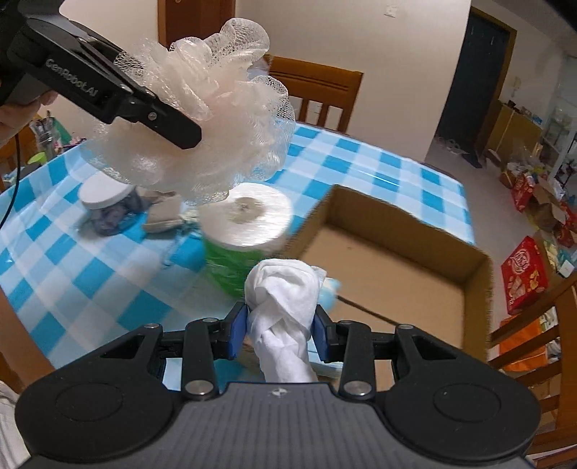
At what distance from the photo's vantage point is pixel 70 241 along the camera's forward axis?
0.353 meters

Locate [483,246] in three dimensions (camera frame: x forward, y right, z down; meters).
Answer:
(1.567, 1.518, -0.010)

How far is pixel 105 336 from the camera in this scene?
264 mm

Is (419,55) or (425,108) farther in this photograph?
(425,108)

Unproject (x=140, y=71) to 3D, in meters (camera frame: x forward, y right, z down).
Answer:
(0.108, -0.075, -0.095)

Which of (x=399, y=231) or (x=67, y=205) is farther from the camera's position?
(x=67, y=205)

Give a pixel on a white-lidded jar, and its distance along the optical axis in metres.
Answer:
(108, 205), 0.329 metres

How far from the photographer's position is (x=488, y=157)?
267.0 centimetres

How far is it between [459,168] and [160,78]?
122.70 inches

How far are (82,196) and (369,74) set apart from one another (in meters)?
2.063

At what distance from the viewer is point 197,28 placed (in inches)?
63.65

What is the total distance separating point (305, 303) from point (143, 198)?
0.370 metres

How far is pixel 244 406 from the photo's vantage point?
5.0 cm

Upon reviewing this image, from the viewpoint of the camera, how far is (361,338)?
83mm

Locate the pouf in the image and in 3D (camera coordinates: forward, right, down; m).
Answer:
(202,119), at (0.132, -0.042, -0.071)

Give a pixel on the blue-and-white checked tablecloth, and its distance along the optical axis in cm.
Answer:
[89, 274], 31.9 cm

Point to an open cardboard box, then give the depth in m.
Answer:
[389,274], 0.346 m

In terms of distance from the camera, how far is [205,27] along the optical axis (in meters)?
1.622

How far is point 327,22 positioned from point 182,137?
2.142 meters

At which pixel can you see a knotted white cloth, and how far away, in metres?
(283,303), 0.120 metres

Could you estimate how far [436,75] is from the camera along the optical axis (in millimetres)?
1417
